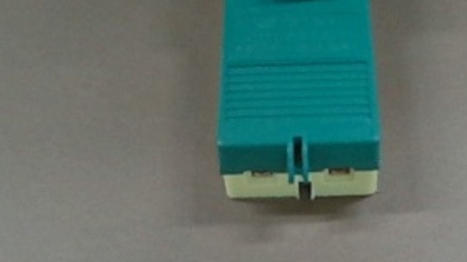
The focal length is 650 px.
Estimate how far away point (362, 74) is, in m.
0.175
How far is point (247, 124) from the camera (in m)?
0.169
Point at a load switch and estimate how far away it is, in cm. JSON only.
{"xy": [297, 59], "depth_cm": 17.9}
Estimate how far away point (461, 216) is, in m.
0.187
